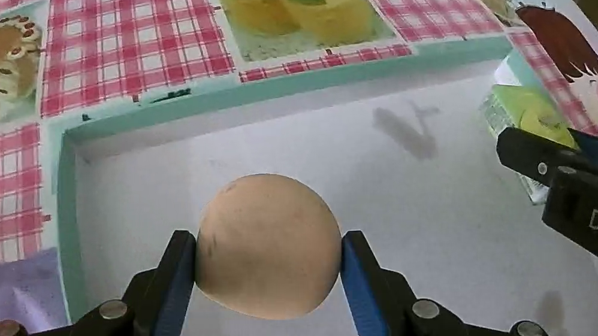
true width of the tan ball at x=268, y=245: 5 cm
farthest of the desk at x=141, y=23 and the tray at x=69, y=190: The desk
